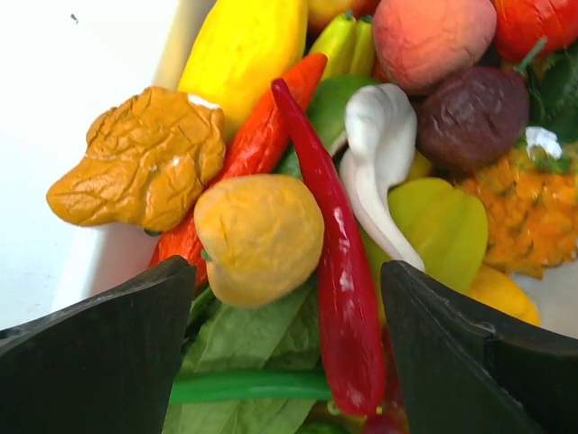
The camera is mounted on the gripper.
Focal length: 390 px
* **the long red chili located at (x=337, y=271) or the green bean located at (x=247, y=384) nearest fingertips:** The long red chili
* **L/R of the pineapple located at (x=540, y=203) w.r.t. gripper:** Right
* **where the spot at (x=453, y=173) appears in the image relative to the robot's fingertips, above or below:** Above
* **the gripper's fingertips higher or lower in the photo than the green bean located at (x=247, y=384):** Higher
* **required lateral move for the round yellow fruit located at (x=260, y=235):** Left
